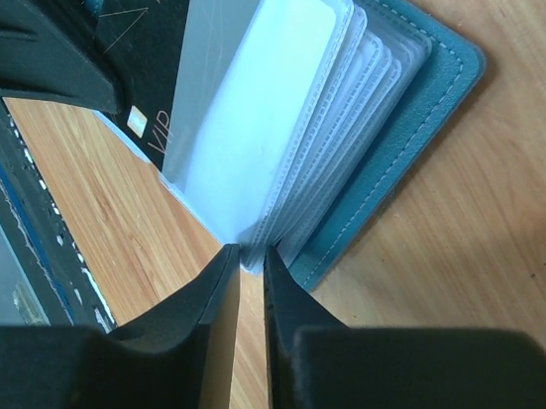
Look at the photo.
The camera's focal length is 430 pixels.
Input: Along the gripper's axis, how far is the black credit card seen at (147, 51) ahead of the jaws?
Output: About 5.1 centimeters along the axis.
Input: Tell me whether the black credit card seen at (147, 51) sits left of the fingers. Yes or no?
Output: yes
